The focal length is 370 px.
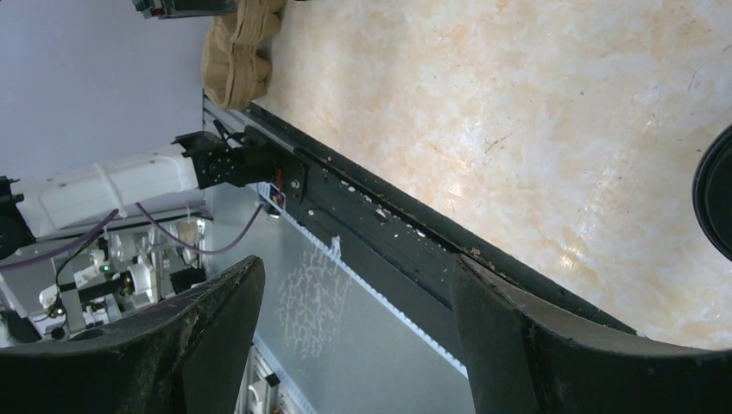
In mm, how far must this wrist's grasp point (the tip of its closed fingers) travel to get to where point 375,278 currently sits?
365

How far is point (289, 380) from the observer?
0.77 meters

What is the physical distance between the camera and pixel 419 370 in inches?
18.78

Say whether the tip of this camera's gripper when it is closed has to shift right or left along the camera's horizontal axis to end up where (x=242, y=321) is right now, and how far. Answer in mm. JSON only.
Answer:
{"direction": "left", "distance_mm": 36}

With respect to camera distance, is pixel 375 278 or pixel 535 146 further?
pixel 375 278

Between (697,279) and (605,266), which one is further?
(605,266)

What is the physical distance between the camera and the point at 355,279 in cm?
54.0

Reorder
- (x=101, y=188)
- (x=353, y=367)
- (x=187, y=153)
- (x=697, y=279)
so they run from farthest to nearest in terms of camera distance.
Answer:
(x=353, y=367)
(x=187, y=153)
(x=101, y=188)
(x=697, y=279)

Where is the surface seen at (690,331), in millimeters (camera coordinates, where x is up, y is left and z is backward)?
(-89, -236, -269)

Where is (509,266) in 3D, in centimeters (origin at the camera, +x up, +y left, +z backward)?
(-5.6, -14.2, -36.8)

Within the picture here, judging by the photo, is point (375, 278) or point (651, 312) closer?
point (651, 312)

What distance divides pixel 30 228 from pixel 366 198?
38.9cm

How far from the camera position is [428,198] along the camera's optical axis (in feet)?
1.39

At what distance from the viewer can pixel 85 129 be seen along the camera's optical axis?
70.2 centimetres

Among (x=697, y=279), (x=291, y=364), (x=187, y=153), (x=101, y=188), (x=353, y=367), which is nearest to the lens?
(x=697, y=279)

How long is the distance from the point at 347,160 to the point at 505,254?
0.25 metres

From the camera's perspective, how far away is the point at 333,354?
2.037ft

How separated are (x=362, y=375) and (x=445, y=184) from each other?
0.34 metres

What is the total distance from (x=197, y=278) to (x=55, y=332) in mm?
315

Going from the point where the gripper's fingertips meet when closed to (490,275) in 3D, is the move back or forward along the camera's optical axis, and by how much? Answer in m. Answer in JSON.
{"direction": "back", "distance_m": 0.031}

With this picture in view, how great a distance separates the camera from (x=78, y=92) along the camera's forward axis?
671 millimetres

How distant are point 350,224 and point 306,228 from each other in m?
0.11

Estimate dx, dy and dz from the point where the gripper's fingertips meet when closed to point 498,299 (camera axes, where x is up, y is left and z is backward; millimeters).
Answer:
(-3, -39, 51)

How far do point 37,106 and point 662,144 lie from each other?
0.88 metres

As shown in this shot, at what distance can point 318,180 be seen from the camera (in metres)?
0.56

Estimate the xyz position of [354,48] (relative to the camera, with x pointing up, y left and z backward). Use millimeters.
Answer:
(200, 15, -462)

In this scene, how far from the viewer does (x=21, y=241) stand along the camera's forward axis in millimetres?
413
